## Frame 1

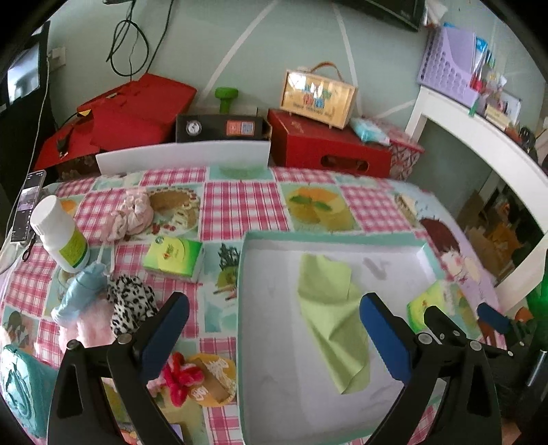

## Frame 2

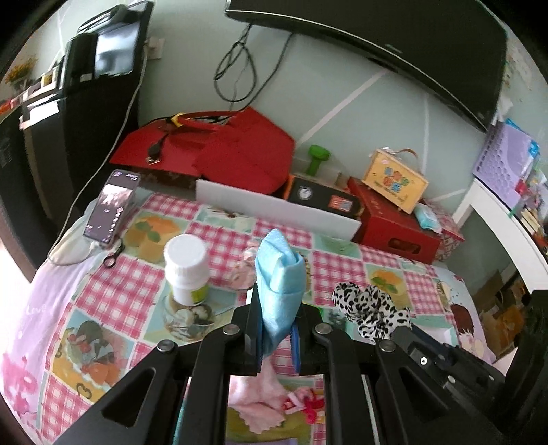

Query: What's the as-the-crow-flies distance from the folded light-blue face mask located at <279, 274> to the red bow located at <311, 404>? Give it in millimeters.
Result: Estimated: 209 mm.
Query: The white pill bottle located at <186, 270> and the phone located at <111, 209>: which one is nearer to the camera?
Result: That would be the white pill bottle.
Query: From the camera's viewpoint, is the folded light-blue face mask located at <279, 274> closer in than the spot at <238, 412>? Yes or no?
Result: yes
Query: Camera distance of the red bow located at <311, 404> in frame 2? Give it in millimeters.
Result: 180 mm from the camera.
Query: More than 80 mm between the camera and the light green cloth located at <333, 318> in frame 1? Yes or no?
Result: yes
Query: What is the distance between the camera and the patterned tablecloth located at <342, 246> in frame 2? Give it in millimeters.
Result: Maybe 448 mm.
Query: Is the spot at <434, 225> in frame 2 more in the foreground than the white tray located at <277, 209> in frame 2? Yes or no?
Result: no
